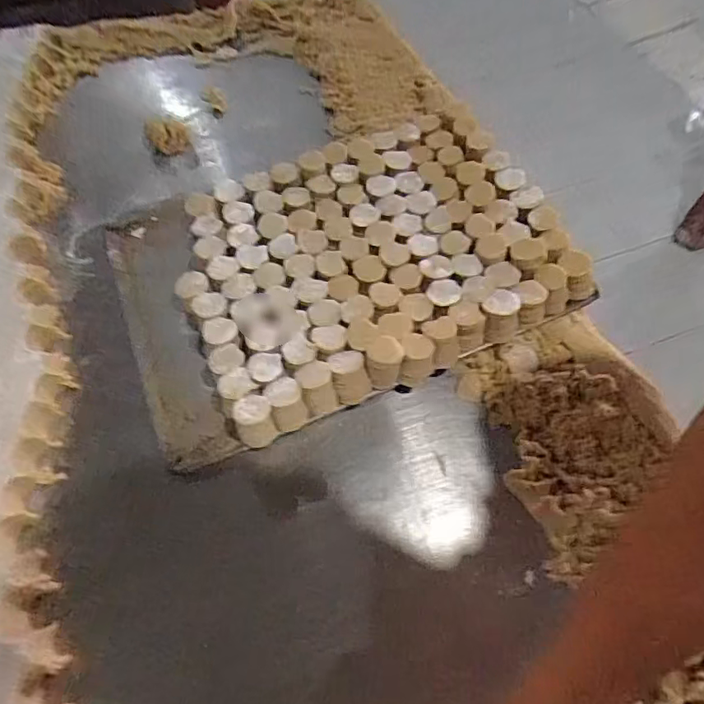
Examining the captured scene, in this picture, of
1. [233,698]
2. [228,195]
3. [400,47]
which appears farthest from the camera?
[400,47]

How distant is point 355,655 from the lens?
1.460 ft

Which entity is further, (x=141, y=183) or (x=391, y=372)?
(x=141, y=183)

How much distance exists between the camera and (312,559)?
0.477 m

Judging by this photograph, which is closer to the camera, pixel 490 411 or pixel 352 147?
pixel 490 411

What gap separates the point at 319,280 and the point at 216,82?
44.9cm

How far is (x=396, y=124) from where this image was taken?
731 millimetres

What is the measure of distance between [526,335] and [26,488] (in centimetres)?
47.9

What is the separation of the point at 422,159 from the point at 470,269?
0.166m

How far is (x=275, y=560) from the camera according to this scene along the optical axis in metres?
0.477

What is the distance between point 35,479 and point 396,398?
33.3 centimetres

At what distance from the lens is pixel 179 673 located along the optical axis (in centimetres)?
43.8

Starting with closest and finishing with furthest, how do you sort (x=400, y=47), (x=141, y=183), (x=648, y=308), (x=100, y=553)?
1. (x=100, y=553)
2. (x=141, y=183)
3. (x=400, y=47)
4. (x=648, y=308)

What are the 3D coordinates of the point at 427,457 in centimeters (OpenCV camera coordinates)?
(6.9, 9.7, 52.5)

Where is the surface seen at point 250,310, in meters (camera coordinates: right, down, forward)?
(-0.101, -0.041, 0.568)

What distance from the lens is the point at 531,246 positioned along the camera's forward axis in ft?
1.869

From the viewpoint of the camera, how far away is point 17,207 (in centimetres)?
67.1

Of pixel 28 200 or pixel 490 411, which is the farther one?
pixel 28 200

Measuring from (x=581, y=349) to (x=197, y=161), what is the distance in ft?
1.711

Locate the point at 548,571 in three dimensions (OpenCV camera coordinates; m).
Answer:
(0.162, 0.181, 0.472)

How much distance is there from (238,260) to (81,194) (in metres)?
0.269

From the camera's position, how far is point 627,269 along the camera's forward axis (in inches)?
67.94

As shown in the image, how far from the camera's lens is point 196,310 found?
582 millimetres
